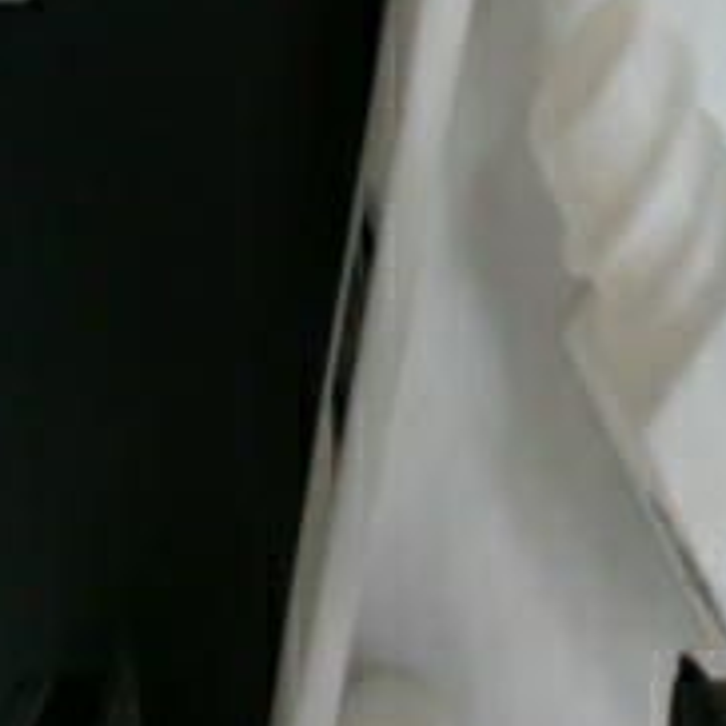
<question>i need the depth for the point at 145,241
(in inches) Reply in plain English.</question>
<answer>Depth: 4.5 in.</answer>
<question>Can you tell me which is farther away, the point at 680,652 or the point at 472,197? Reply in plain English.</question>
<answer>Farther: the point at 680,652</answer>
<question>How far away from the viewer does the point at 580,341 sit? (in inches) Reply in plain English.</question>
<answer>Looks like 4.8 in.</answer>
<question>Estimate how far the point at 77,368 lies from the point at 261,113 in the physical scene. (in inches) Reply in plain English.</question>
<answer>Somewhere around 1.7 in.</answer>
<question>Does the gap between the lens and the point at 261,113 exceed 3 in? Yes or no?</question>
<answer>yes</answer>
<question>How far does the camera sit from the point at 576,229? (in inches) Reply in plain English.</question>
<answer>About 4.0 in.</answer>
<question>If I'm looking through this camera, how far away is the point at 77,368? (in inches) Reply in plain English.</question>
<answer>4.6 in.</answer>
